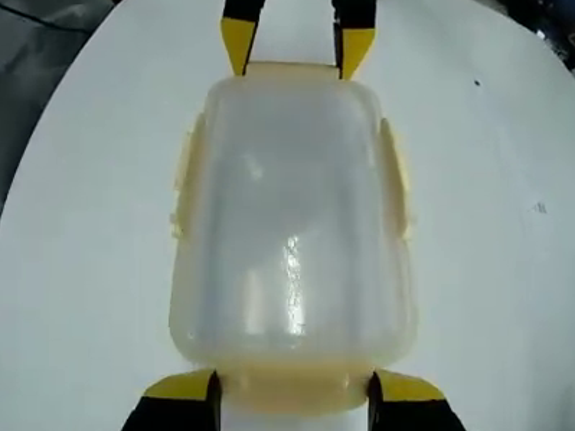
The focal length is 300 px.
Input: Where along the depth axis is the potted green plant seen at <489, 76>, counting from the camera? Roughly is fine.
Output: There isn't a potted green plant in this view.
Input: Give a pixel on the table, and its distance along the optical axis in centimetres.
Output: <509, 251>, 25 centimetres
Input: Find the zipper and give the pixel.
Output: I don't see the zipper anywhere in the frame.
